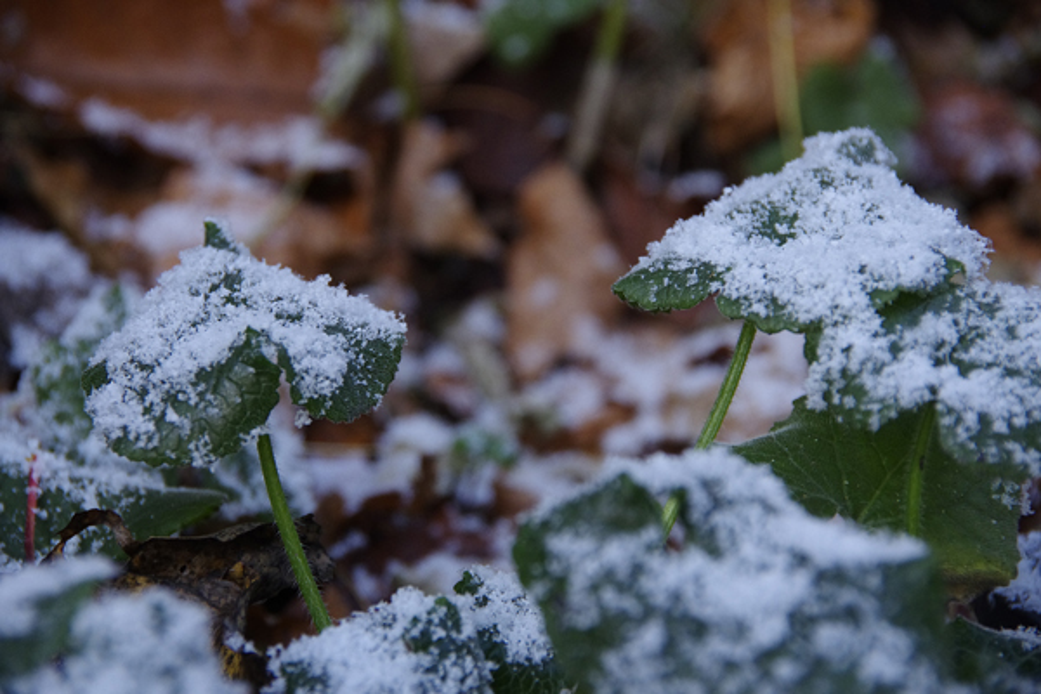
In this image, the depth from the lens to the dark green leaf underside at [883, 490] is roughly 21.5cm.
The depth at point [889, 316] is 19.7cm.
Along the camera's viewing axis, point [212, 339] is 20.0cm out.
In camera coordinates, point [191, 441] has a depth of 19.5cm.
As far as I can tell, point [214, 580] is 21.6cm from the camera.
